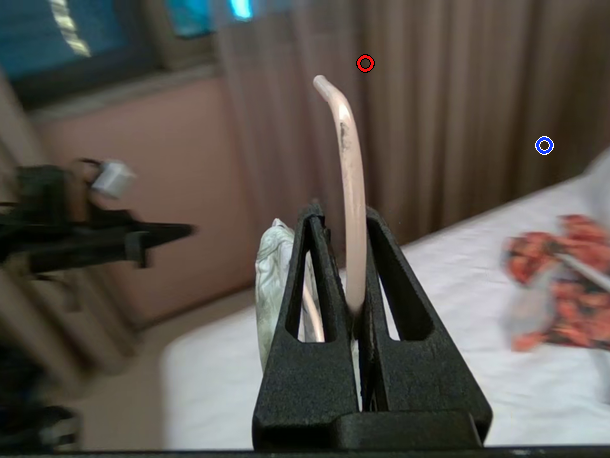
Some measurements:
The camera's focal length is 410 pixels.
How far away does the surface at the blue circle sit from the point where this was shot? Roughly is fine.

Approx. 2.0 m

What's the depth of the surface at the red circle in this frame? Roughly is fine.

Approx. 1.8 m

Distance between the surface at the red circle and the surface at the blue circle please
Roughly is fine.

Approx. 1.0 m

